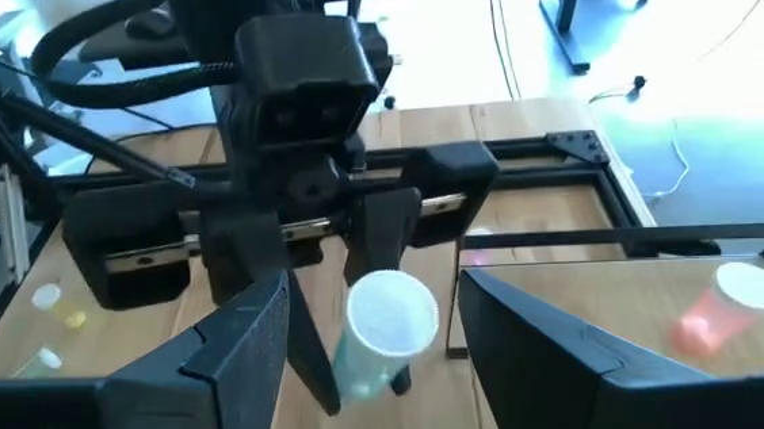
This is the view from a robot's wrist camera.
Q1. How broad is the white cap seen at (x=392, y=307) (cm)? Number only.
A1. 2.9

